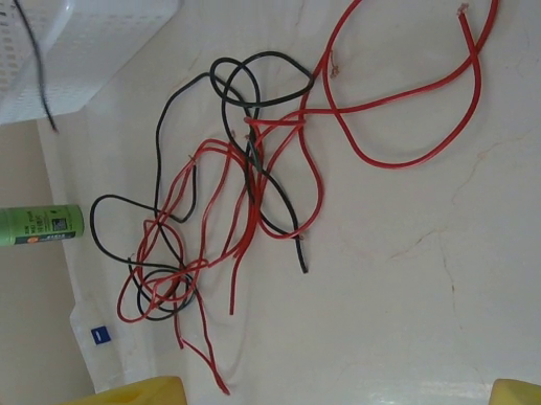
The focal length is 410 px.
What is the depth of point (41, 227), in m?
0.557
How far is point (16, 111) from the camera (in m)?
0.432
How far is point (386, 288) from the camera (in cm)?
26.8
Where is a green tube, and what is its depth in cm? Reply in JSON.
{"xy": [36, 224], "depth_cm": 55.1}
